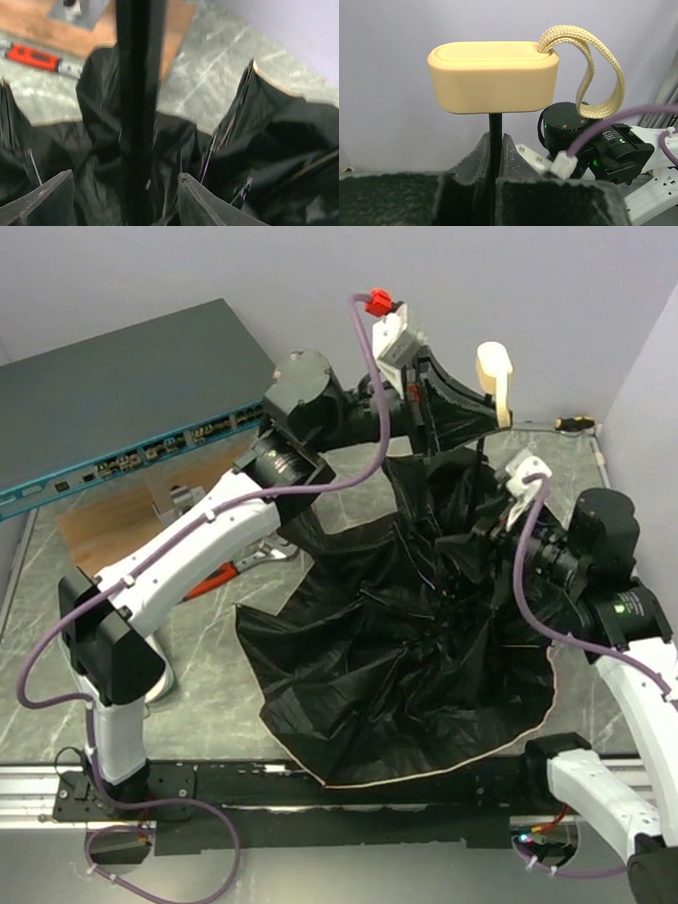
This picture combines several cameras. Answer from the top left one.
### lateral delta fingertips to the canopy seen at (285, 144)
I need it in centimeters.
Right: 18.9 centimeters

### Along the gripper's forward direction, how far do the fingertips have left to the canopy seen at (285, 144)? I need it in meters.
Around 0.151 meters

